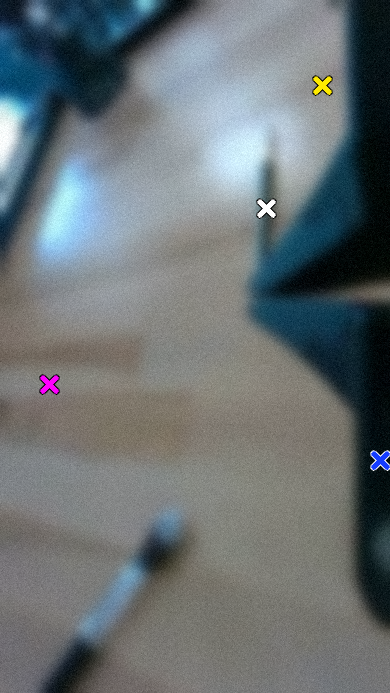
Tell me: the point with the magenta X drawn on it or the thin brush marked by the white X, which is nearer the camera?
The thin brush marked by the white X.
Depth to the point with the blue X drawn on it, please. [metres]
0.034 m.
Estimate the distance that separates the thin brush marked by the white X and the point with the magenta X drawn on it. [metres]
0.210 m.
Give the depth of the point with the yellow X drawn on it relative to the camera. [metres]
0.259 m.
